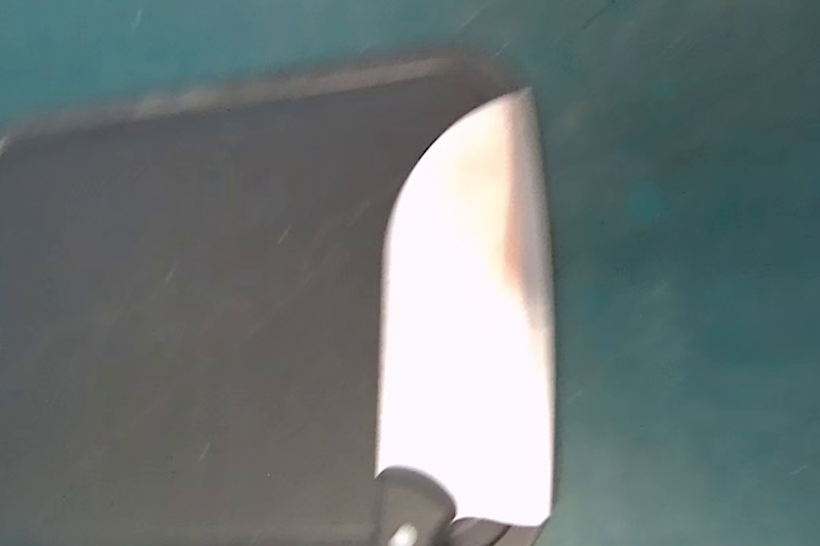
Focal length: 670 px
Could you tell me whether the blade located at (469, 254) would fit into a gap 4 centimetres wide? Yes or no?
no

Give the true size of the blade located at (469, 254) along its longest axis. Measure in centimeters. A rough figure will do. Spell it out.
sixteen centimetres

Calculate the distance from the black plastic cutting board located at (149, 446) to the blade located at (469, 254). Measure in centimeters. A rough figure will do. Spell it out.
sixteen centimetres

